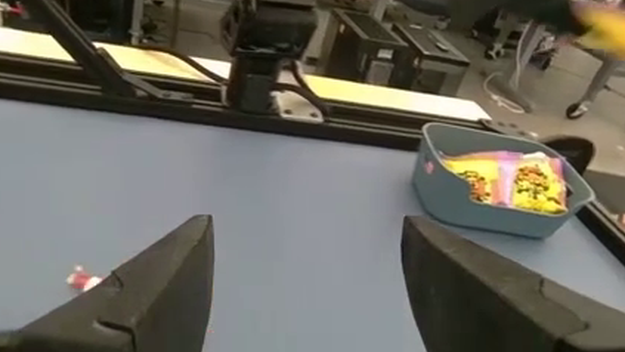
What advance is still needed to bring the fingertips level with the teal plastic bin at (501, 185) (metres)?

0.309 m

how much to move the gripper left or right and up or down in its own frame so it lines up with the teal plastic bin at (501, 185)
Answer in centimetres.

Right by 21.0 cm; down by 13.0 cm

